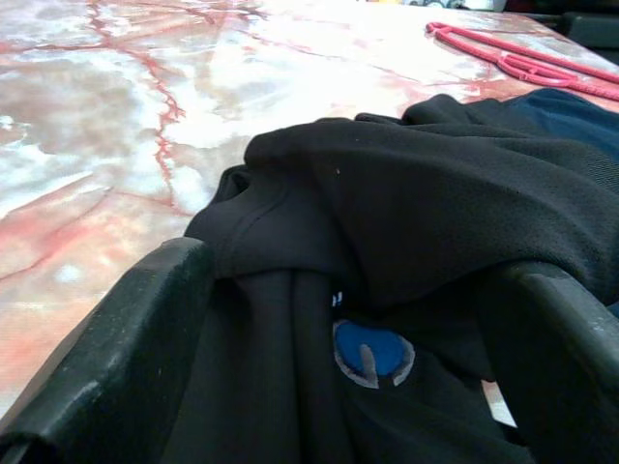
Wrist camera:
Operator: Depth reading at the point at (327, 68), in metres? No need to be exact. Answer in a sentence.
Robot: The point at (327, 68) sits about 0.42 m away.
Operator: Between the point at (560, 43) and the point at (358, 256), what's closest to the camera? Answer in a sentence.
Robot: The point at (358, 256) is nearer the lens.
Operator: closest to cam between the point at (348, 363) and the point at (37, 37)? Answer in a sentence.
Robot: That would be the point at (348, 363).
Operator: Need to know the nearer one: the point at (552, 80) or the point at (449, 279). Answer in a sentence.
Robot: The nearer one is the point at (449, 279).
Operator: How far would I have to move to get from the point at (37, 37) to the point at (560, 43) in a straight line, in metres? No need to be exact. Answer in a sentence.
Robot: I'd say 0.68 m.
